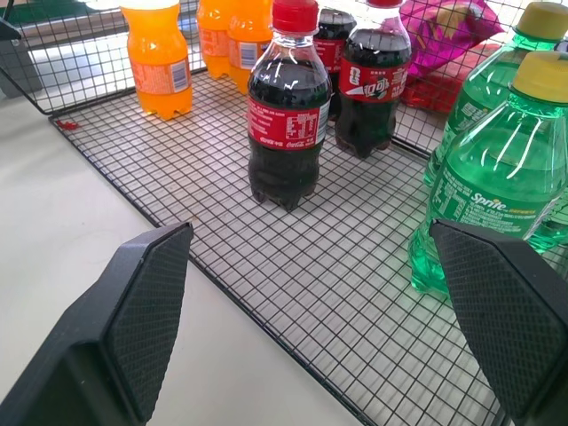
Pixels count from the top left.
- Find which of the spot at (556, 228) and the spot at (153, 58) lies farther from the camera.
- the spot at (153, 58)
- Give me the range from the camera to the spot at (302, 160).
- 27.2 cm
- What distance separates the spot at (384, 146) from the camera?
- 36.9 cm
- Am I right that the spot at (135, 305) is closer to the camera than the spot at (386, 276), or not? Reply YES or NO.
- YES
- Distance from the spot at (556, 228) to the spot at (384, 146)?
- 16.6 cm
